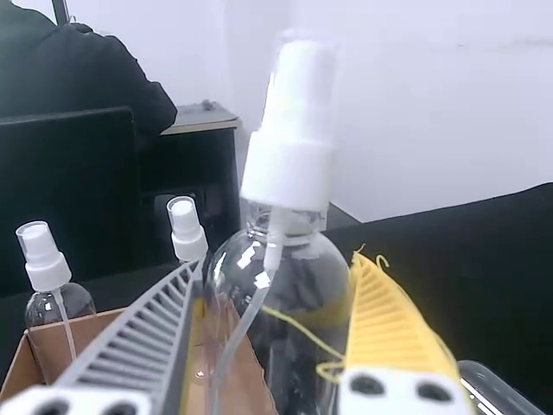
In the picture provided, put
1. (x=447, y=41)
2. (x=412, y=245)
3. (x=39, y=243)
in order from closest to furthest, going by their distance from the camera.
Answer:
(x=39, y=243) → (x=412, y=245) → (x=447, y=41)

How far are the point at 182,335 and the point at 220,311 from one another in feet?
0.059

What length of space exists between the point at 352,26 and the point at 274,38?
346mm

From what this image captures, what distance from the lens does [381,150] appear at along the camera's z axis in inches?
39.56

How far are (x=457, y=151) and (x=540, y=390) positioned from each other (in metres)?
0.571

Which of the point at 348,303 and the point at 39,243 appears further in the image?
the point at 39,243

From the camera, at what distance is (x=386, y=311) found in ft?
0.329

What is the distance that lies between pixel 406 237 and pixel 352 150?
0.592 metres

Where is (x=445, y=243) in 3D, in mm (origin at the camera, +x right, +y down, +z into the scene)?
(243, 56, 537)

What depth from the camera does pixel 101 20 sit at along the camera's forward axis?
4.603 feet

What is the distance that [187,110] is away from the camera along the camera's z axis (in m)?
1.515

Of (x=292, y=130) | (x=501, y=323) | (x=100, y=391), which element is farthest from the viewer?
(x=501, y=323)

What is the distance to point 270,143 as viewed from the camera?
0.347 feet

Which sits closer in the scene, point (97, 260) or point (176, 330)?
point (176, 330)

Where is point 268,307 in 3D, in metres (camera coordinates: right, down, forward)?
(0.001, 0.028, 0.106)

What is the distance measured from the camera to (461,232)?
541mm

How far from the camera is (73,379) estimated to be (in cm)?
7.8

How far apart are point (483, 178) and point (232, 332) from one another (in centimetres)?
77.7

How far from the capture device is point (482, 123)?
0.730m

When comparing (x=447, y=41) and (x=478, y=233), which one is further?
(x=447, y=41)

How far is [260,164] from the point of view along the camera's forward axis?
10.7 cm

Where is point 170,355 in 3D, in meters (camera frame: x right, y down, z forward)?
(-0.021, 0.034, 0.088)

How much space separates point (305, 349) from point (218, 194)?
1404 mm
